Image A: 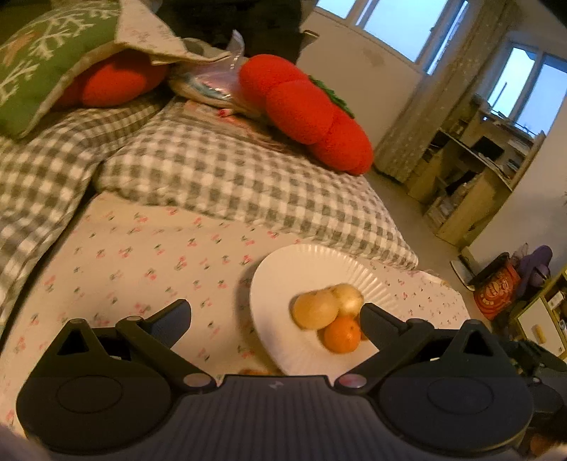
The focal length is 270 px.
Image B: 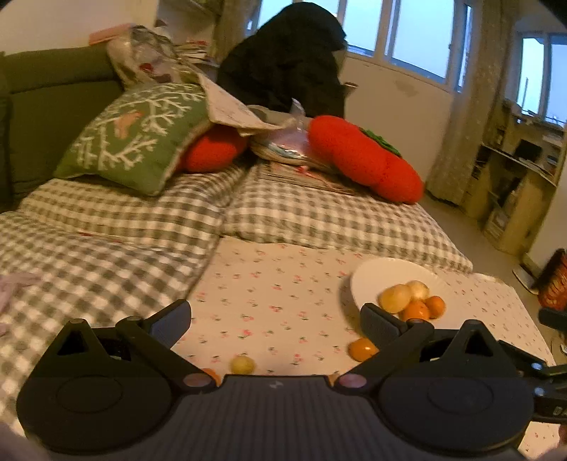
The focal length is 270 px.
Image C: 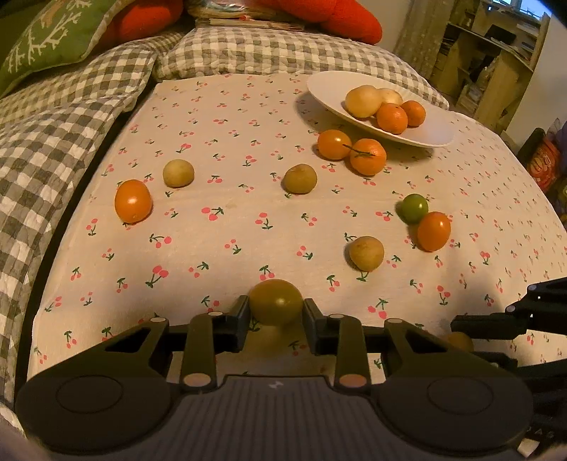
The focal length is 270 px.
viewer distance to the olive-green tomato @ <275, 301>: 0.139 m
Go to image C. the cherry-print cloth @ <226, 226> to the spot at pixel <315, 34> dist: 0.530 m
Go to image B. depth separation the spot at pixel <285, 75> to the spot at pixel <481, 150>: 0.721 m
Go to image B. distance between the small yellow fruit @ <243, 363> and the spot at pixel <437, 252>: 0.491 m
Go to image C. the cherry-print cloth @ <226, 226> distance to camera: 0.200 m
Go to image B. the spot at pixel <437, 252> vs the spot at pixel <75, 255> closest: The spot at pixel <75, 255>
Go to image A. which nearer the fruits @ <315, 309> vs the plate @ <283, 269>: The fruits
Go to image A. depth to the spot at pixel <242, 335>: 0.267 m
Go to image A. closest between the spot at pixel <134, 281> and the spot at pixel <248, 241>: The spot at pixel <134, 281>
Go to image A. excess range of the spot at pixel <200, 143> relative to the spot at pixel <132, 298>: 0.136 m
